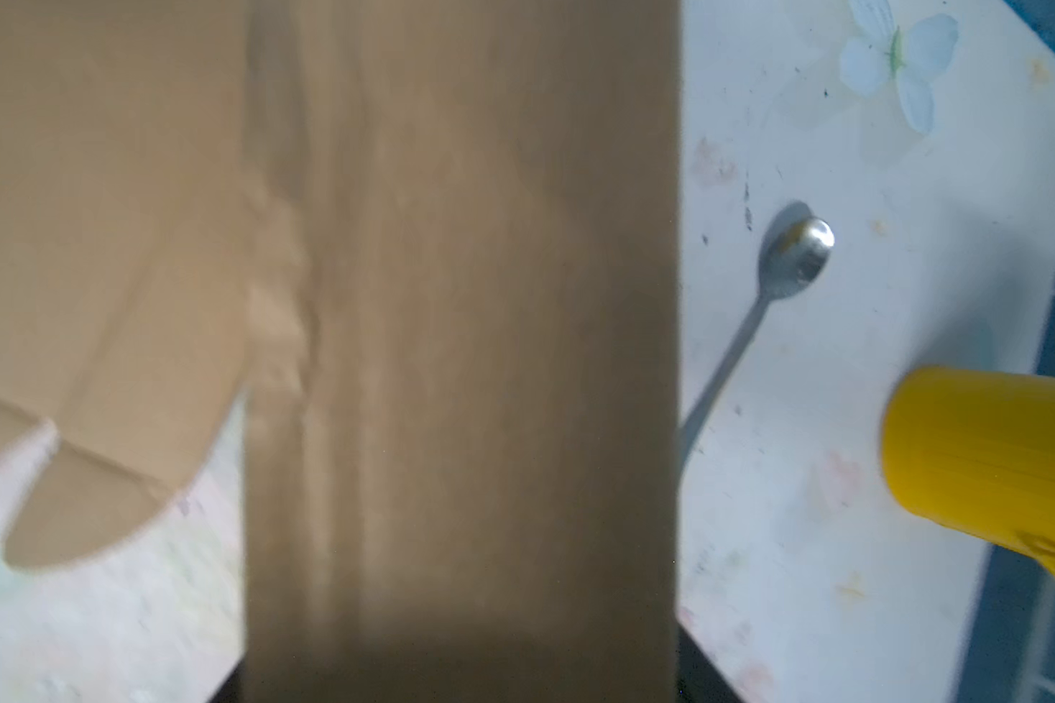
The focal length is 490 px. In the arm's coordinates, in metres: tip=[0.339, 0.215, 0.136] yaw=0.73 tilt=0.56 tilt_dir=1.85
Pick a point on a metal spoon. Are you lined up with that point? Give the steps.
Metal spoon: at (794, 259)
Spot straight below the gripper: (382, 436)
Error right in the image ≈ 0.227 m
Error up in the image ≈ 0.080 m
Image right, in the arm's axes = (cos(yaw), sin(yaw)) = (cos(0.73), sin(0.73)) = (0.745, 0.667)
Image up, in the arm's axes = (-sin(yaw), cos(yaw)) = (-0.667, 0.745)
Move = error right · image right + error up · image up = 0.227 · (0.745, 0.667) + 0.080 · (-0.667, 0.745) = (0.116, 0.211) m
Goal = tip + move = (0.339, 0.215) + (0.116, 0.211) = (0.455, 0.426) m
Length of the move = √(0.116² + 0.211²) = 0.241 m
Lined up (within 0.02 m)? 0.241 ≥ 0.02, so no
